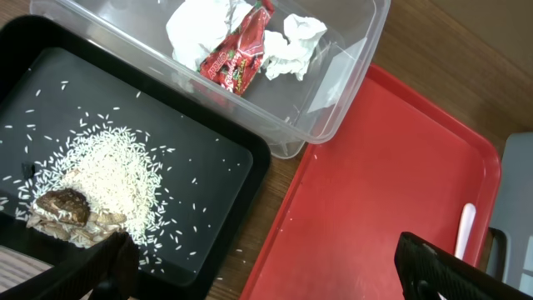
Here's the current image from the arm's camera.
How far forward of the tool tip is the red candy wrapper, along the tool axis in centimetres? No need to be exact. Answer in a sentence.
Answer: Only counting the approach direction, the red candy wrapper is forward of the fingertip plane by 24 centimetres.
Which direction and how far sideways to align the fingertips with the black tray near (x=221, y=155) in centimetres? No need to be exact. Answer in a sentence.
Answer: To line the gripper up with the black tray, it needs to move 5 centimetres to the left.
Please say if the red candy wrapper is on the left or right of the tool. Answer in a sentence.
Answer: Aligning the TCP with the red candy wrapper requires a shift to the left.
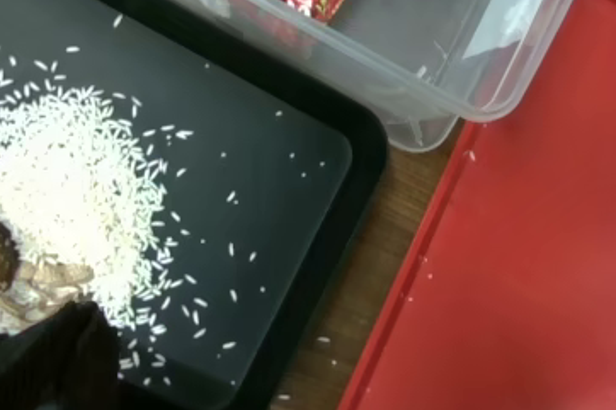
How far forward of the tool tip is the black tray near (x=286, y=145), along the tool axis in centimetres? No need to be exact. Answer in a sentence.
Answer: Only counting the approach direction, the black tray is forward of the fingertip plane by 20 centimetres.
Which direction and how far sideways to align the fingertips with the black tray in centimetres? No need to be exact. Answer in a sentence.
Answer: To line the gripper up with the black tray, it needs to move 5 centimetres to the left.
